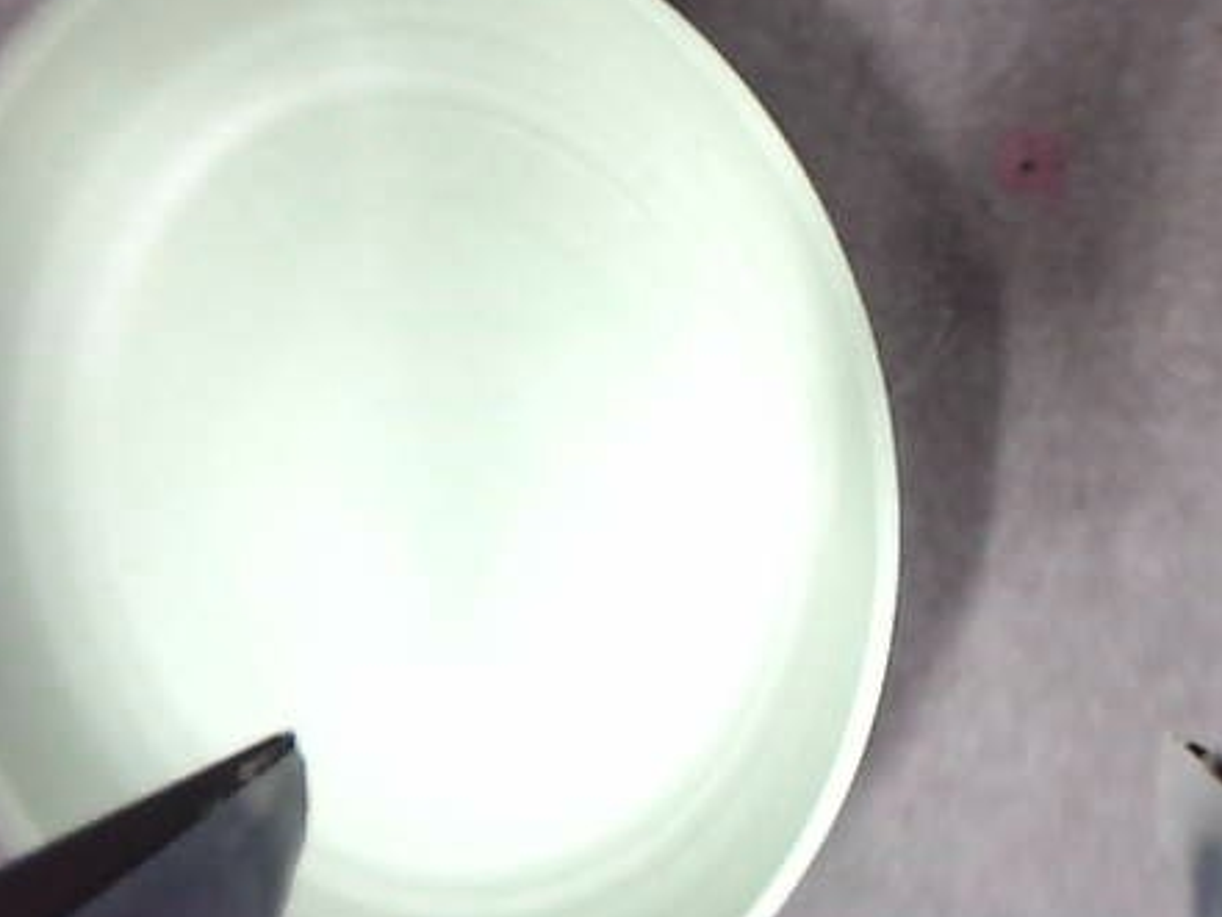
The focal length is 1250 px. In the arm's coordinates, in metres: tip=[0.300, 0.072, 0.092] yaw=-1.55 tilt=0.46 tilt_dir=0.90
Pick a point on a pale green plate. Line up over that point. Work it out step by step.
Pale green plate: at (386, 378)
Spot straight below the gripper: (929, 644)
Error right in the picture ~ -0.104 m
Error up in the picture ~ 0.044 m
Picture right, in the arm's axes = (cos(yaw), sin(yaw)) = (cos(-1.55), sin(-1.55)) = (0.021, -1.000)
Picture up, in the arm's axes = (-sin(yaw), cos(yaw)) = (1.000, 0.021)
Move = error right * picture right + error up * picture up = -0.104 * (0.021, -1.000) + 0.044 * (1.000, 0.021) = (0.042, 0.105) m
Target = tip + move = (0.300, 0.072) + (0.042, 0.105) = (0.342, 0.177) m
Distance to move = sqrt(0.042**2 + 0.105**2) = 0.113 m
Already lined up (within 0.02 m)? 0.113 >= 0.02, so no
